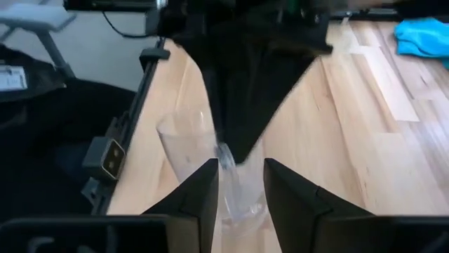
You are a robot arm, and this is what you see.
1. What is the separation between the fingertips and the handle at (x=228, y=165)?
2 cm
